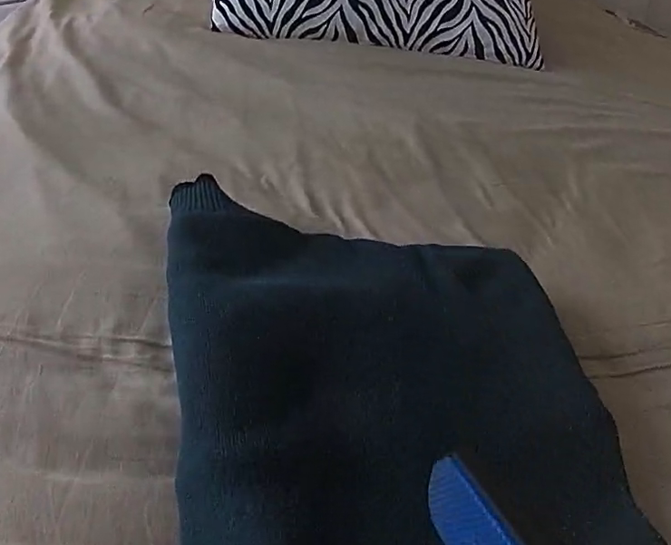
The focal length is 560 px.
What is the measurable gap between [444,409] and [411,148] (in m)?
0.347

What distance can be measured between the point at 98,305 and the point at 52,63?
0.518 metres

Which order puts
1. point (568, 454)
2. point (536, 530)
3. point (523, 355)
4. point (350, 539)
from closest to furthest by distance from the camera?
point (536, 530) → point (350, 539) → point (568, 454) → point (523, 355)

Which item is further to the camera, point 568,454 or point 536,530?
point 568,454

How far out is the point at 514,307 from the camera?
0.338m

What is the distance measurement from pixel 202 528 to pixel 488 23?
0.919 metres

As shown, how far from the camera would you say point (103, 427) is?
0.260 metres

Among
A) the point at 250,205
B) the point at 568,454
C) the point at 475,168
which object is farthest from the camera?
the point at 475,168

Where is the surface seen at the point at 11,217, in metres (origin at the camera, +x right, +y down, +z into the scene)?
(-0.249, -0.045, 0.379)

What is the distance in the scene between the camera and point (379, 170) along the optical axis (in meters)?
0.520

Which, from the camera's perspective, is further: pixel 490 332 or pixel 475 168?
pixel 475 168

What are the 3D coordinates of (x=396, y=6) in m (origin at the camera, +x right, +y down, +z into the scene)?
(0.122, -0.437, 0.857)

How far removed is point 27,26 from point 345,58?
571mm

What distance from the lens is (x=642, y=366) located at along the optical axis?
0.364 m

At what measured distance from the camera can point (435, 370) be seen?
0.289 metres

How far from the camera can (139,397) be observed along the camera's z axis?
0.280m

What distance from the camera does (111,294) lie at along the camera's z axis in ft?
1.096

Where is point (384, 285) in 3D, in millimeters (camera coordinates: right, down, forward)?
(29, 7, 331)

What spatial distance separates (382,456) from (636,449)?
18.6 centimetres

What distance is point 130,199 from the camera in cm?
42.1

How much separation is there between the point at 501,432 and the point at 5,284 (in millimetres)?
317

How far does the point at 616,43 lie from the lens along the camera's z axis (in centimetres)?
119.4

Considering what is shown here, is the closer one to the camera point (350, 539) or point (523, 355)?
point (350, 539)
